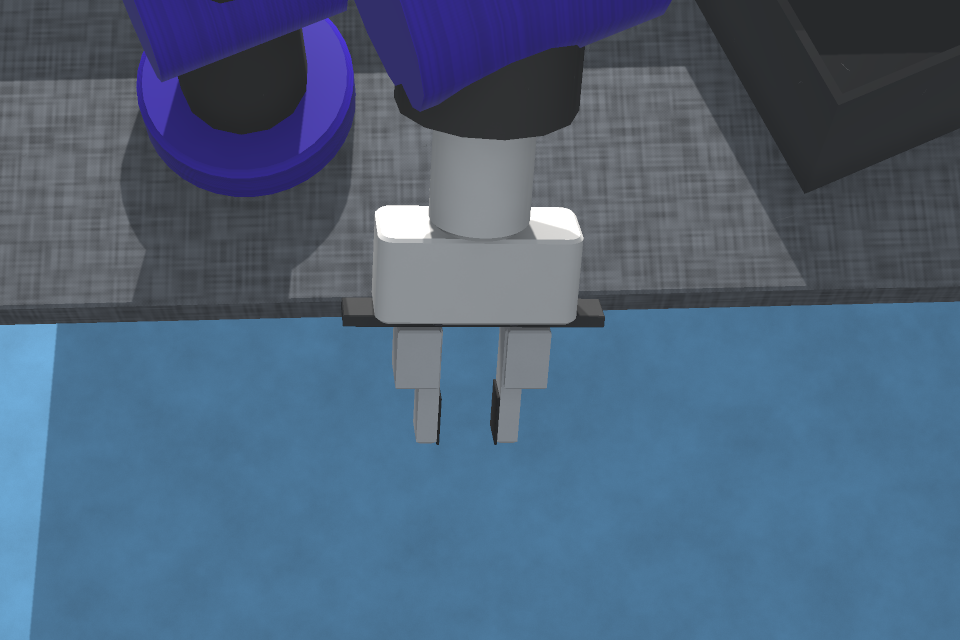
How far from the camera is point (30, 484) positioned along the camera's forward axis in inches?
73.53

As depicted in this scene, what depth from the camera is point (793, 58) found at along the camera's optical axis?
1.175m

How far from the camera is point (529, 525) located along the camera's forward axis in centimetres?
185.8

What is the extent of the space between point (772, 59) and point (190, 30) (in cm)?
36.0

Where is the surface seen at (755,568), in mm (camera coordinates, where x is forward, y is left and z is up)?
(1845, -255, -230)

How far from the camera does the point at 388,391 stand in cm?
190.4

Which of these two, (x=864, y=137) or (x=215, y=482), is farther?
(x=215, y=482)

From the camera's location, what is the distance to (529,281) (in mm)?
874

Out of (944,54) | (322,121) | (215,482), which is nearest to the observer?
(944,54)

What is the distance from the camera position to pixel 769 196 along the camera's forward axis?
1.249m

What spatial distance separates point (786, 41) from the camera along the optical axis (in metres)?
1.174

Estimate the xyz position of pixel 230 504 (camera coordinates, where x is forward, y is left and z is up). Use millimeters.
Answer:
(1862, 233, -172)

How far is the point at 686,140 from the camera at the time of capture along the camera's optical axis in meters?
1.262

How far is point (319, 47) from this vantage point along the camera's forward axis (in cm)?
124.4

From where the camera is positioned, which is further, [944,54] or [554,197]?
[554,197]

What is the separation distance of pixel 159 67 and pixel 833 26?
1.498 ft

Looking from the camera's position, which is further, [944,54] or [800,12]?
[800,12]

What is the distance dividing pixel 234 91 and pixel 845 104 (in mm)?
354

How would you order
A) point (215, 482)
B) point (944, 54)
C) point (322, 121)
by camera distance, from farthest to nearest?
point (215, 482) > point (322, 121) > point (944, 54)

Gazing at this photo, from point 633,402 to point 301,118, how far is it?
2.465ft

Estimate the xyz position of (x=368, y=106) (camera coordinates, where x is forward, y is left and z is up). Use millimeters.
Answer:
(1269, 71, 136)

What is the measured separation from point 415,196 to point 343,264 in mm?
64

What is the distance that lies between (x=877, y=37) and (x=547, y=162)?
0.232 metres
